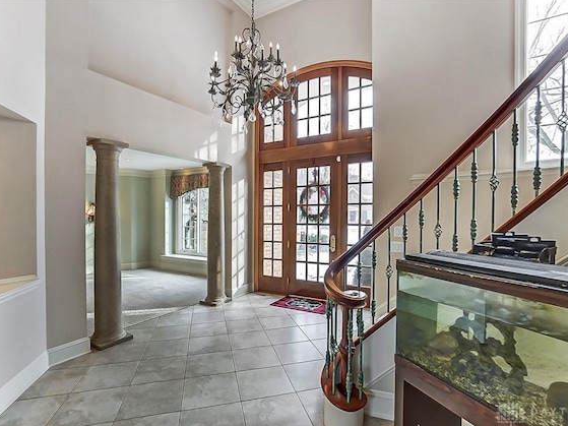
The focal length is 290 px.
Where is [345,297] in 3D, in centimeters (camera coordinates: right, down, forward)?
(40, 54, 187)

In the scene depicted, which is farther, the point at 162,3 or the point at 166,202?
the point at 166,202

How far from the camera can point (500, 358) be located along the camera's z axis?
1196mm

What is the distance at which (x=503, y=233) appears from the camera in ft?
6.31

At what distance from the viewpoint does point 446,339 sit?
56.4 inches

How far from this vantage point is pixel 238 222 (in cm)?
537

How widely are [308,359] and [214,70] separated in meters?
3.05

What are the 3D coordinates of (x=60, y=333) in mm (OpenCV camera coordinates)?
(-2296, 1241, 2989)

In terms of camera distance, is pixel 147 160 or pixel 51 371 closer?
pixel 51 371

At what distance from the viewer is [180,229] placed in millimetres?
8066

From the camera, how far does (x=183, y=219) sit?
26.5ft

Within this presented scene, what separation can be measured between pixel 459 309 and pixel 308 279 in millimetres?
4046

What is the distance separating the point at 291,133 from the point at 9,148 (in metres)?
3.95

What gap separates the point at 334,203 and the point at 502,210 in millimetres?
2499

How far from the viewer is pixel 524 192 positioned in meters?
2.77

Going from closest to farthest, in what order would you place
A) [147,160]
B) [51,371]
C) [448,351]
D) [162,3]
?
[448,351] < [51,371] < [162,3] < [147,160]

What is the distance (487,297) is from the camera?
121 cm

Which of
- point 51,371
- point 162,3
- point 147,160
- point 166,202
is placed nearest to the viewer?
point 51,371

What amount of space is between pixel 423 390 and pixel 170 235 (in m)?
7.65

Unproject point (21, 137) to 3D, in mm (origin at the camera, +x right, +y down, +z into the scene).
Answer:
(-2397, -688, 2657)

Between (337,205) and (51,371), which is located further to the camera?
(337,205)

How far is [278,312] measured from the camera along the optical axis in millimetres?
4526

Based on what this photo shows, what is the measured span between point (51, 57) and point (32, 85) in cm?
45
